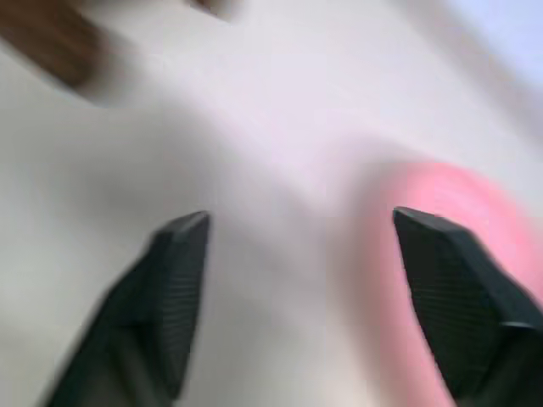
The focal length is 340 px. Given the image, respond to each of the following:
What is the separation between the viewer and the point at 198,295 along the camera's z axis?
0.278 feet

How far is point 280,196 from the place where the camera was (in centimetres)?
16.6

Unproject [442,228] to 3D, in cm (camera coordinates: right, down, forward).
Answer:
(4.0, 0.6, 7.6)

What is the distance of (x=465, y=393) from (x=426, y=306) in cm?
1.9

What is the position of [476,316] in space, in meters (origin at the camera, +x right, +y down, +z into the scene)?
(0.039, 0.021, 0.062)

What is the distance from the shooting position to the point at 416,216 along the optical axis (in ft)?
0.295

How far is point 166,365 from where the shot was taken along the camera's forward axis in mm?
64

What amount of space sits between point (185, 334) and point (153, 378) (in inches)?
0.44

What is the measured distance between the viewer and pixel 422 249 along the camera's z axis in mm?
81

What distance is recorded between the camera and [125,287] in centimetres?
6.4

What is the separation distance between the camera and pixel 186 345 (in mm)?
73

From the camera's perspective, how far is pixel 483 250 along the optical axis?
69 millimetres

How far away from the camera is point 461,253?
0.067 meters

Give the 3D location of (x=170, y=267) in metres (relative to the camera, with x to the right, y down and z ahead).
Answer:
(-0.019, 0.013, 0.066)
